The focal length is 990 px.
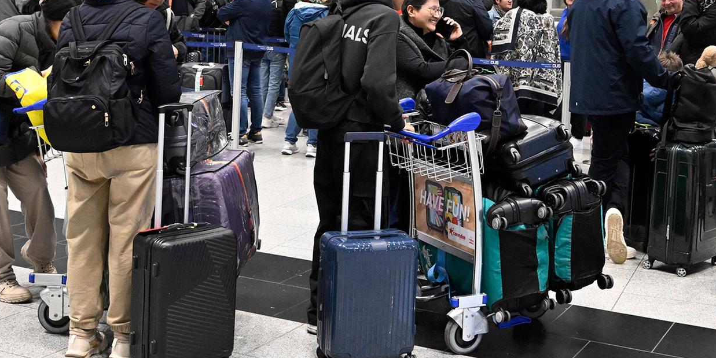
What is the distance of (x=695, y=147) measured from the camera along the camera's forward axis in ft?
18.0

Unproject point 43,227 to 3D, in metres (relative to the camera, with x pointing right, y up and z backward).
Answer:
(-1.50, -0.23, -4.85)

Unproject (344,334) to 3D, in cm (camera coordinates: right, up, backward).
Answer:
(-5, -62, -400)

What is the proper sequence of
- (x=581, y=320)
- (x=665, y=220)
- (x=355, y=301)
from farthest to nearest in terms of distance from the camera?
(x=665, y=220) → (x=581, y=320) → (x=355, y=301)

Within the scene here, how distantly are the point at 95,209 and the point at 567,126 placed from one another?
668cm

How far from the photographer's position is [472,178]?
13.5 ft

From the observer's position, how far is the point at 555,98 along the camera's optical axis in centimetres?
776

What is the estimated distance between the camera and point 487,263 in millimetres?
4252

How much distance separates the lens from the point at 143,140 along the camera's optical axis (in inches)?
155

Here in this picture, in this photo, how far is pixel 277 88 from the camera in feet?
35.3

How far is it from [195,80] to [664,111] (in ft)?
8.69

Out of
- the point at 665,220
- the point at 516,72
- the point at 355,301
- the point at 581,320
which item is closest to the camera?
the point at 355,301

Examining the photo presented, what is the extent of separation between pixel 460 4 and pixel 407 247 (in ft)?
11.5

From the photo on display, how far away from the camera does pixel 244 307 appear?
4.86 meters

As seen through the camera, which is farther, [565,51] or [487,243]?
[565,51]

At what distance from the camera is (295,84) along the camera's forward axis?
4.30m

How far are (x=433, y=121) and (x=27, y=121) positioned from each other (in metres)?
1.86

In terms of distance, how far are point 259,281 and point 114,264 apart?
51.4 inches

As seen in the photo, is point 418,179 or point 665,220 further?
point 665,220

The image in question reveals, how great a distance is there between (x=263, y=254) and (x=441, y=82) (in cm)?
196

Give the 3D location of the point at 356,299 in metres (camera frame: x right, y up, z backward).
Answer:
(0.00, -0.48, -3.99)

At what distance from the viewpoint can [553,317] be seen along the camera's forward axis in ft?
15.9

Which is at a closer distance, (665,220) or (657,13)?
(665,220)
